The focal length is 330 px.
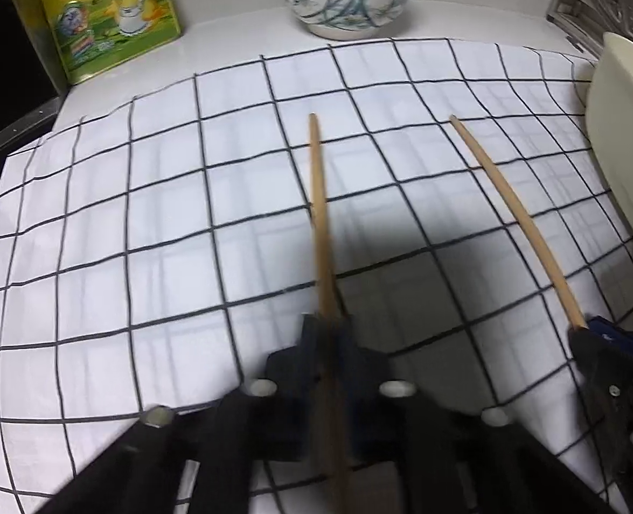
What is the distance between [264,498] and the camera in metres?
0.100

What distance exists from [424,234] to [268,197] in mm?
78

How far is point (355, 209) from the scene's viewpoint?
15.6cm

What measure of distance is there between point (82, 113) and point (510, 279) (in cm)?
33.1

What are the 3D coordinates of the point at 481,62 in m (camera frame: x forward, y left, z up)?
(0.203, -0.130, 0.153)

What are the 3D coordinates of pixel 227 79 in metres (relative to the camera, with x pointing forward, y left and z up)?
(0.188, 0.059, 0.115)

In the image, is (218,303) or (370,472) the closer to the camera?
(370,472)

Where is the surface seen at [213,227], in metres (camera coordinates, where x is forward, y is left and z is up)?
(0.153, 0.050, 0.014)

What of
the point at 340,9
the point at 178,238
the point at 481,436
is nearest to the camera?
the point at 481,436

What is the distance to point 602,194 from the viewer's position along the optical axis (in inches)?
6.44

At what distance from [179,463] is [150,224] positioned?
123 mm

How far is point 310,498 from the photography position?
101 mm

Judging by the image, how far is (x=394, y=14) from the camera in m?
0.207

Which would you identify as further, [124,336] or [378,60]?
[378,60]

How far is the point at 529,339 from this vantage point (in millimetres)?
125

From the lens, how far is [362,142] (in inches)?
6.92

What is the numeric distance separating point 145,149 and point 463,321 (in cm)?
19.6

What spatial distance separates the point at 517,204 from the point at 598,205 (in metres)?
0.077

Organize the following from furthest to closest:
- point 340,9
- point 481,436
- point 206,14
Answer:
point 206,14, point 340,9, point 481,436

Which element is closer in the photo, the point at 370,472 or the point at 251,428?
the point at 251,428

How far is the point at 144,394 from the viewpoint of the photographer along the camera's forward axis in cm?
11.8

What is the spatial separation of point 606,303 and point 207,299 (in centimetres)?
21.0

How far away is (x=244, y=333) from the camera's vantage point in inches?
5.14
